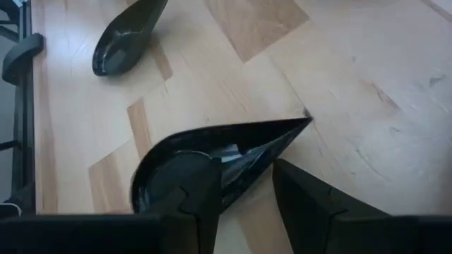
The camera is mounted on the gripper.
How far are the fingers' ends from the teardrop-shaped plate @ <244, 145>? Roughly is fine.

0.01m

